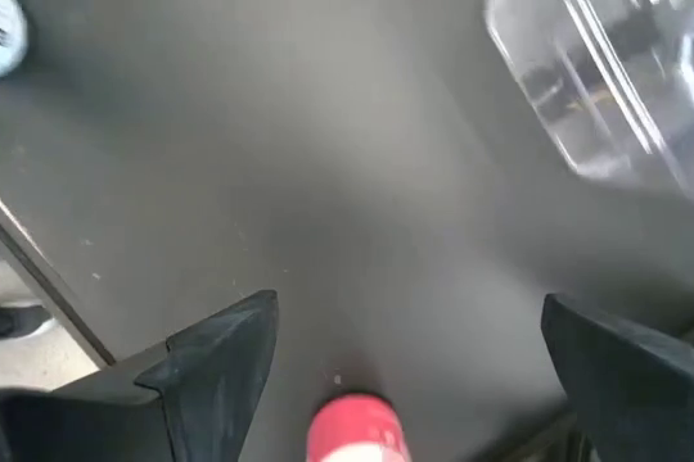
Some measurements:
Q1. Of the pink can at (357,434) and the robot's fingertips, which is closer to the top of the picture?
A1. The robot's fingertips are closer to the top edge than the pink can at (357,434).

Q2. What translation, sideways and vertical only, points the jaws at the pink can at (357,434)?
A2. Correction is 2.0 cm left and 14.9 cm down.

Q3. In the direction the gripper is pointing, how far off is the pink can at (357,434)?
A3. Around 10.1 cm to go.

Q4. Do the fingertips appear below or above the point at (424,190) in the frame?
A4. In the frame, the fingertips are below the point at (424,190).

